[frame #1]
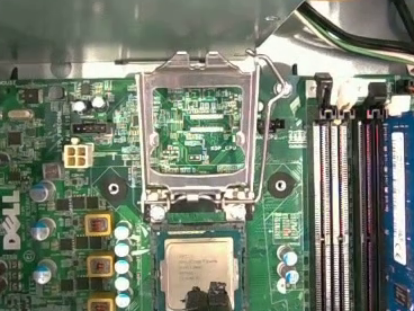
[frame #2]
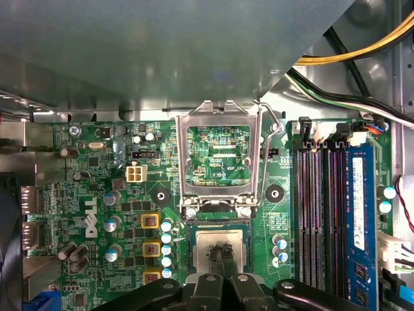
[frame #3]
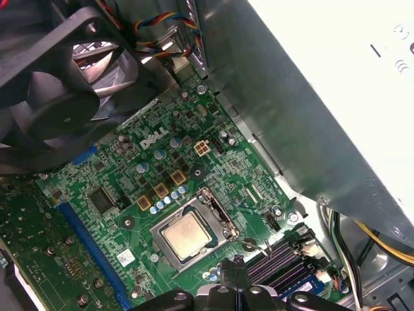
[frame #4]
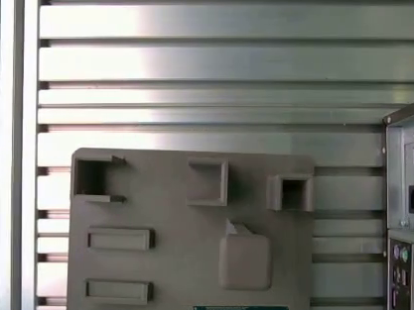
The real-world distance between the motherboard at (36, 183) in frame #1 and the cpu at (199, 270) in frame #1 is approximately 0.081 m.
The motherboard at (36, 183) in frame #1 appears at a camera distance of 0.194 m.
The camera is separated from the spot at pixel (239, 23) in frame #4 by 0.373 m.
